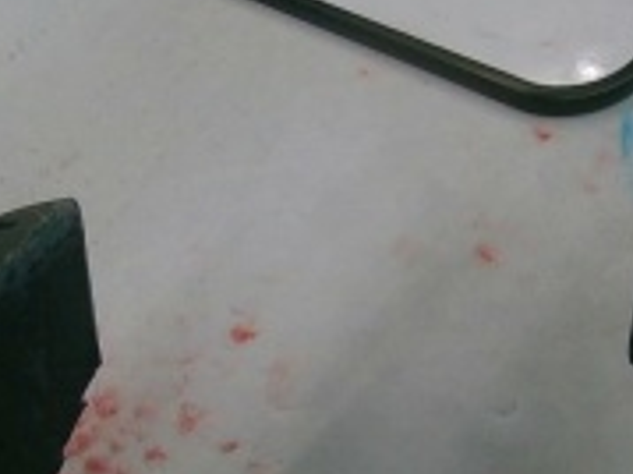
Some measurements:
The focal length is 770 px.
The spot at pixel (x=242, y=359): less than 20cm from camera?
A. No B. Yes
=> B
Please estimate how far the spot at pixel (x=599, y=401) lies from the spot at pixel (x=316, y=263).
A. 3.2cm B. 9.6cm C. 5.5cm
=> C
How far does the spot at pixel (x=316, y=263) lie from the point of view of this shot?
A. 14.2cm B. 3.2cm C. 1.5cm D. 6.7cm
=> A
